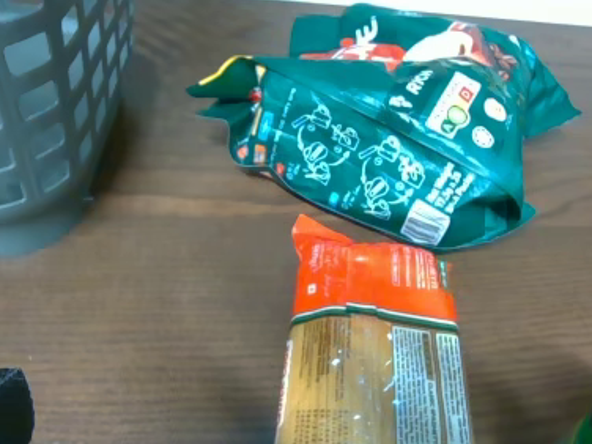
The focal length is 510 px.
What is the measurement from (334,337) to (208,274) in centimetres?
9.3

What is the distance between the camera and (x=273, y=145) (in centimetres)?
31.2

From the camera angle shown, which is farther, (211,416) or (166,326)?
(166,326)

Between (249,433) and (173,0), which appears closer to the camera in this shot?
(249,433)

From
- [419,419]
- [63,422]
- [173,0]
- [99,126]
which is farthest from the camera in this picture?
[173,0]

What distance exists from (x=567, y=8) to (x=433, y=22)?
0.337 metres

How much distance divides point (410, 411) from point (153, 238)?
0.585 feet

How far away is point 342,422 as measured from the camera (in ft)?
0.663

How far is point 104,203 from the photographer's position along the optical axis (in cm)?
32.3

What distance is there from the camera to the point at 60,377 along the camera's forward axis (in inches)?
9.47

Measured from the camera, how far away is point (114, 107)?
0.347 meters

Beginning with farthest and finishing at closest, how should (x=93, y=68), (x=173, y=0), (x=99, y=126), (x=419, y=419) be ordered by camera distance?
(x=173, y=0) > (x=99, y=126) > (x=93, y=68) > (x=419, y=419)

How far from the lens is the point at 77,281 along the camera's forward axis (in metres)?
0.280

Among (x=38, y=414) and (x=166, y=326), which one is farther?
(x=166, y=326)

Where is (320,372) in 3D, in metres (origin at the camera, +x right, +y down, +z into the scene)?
(0.011, 0.065, 0.219)

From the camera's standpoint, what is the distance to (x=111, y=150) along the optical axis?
359mm

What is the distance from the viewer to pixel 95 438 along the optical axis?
22.2cm

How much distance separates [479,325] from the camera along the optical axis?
281 millimetres

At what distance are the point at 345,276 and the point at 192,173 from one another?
0.149 meters

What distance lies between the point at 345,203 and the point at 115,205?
14.3 cm

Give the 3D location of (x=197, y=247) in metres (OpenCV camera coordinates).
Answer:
(-0.057, 0.015, 0.303)

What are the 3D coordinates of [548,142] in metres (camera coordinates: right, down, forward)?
(0.210, -0.066, 0.416)

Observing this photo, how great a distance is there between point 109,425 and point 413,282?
15.4 centimetres
